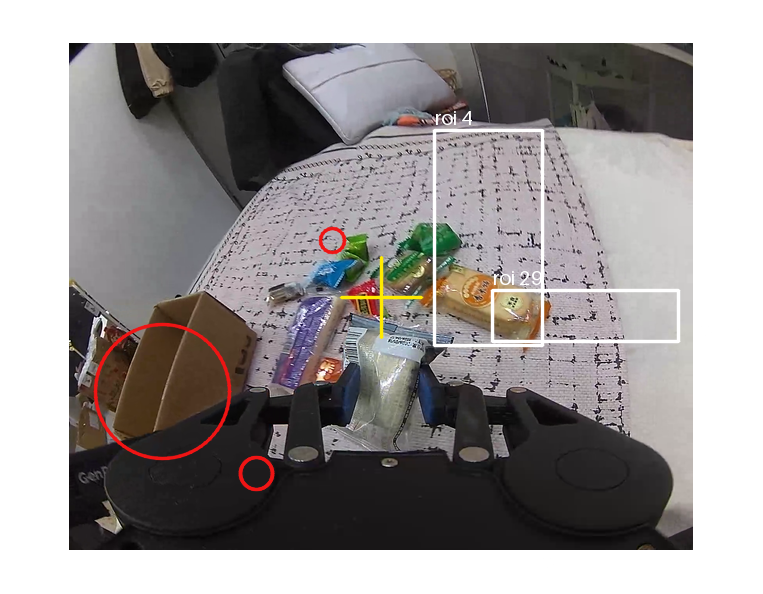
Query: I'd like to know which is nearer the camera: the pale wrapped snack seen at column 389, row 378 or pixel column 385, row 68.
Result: The pale wrapped snack seen at column 389, row 378
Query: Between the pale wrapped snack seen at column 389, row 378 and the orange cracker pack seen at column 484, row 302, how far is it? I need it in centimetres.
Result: 13.0 centimeters
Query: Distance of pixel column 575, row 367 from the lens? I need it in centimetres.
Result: 19.7 centimeters
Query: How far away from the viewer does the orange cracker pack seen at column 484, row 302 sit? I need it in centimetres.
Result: 22.9 centimeters
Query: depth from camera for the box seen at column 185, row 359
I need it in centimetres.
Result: 23.8 centimeters
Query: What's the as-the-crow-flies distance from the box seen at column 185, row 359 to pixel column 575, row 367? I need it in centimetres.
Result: 35.9 centimeters
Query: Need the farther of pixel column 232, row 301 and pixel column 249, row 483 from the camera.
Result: Pixel column 232, row 301
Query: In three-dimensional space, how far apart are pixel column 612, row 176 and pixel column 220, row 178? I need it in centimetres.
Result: 178.1 centimeters
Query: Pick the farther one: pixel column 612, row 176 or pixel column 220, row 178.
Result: Pixel column 220, row 178
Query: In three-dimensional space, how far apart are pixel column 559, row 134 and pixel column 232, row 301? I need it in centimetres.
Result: 61.5 centimeters
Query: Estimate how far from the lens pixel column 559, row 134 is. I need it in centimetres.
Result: 38.1 centimeters
